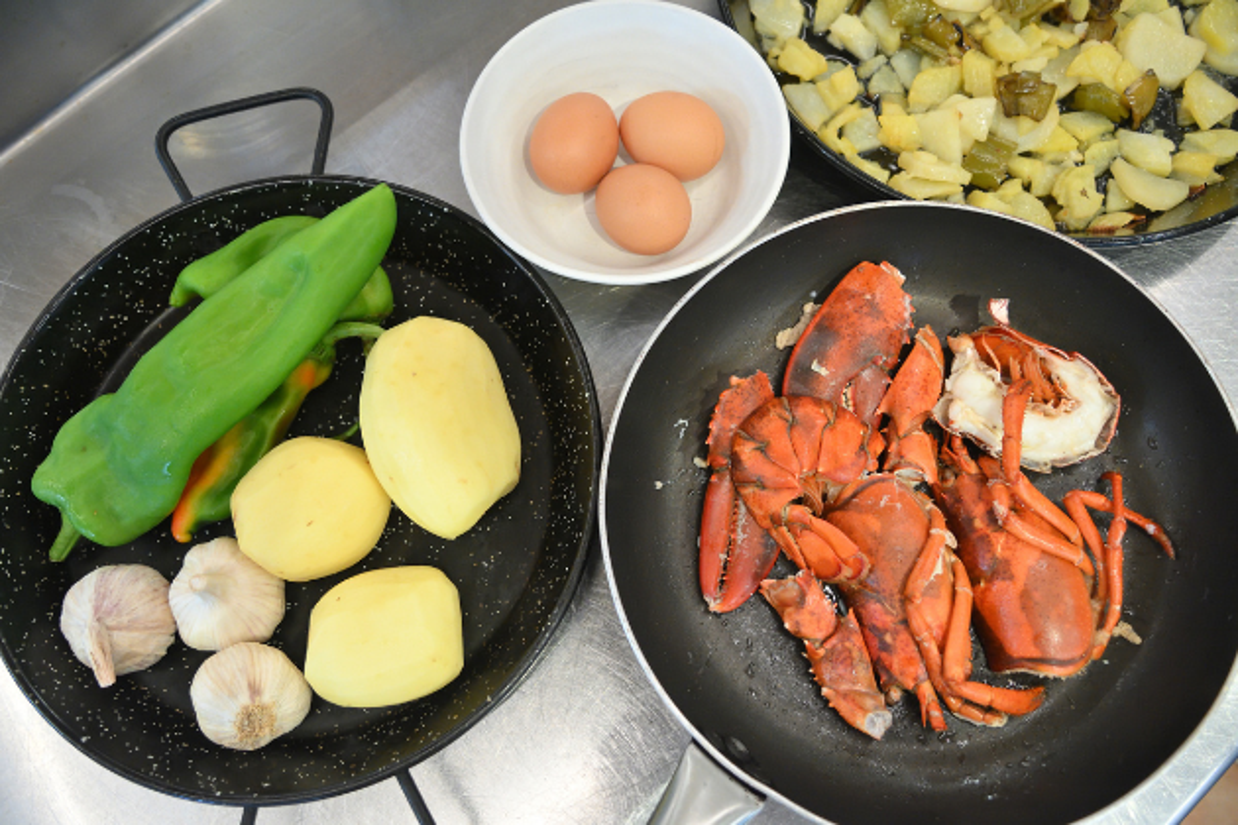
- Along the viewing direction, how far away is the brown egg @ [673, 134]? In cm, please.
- 50.2 centimetres
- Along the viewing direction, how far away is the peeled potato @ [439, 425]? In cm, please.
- 46.7 centimetres
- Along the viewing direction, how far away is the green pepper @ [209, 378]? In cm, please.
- 47.3 centimetres
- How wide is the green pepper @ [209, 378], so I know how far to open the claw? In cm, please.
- 5.5 centimetres
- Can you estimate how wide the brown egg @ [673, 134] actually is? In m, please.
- 0.041 metres
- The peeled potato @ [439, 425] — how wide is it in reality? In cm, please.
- 7.4 centimetres
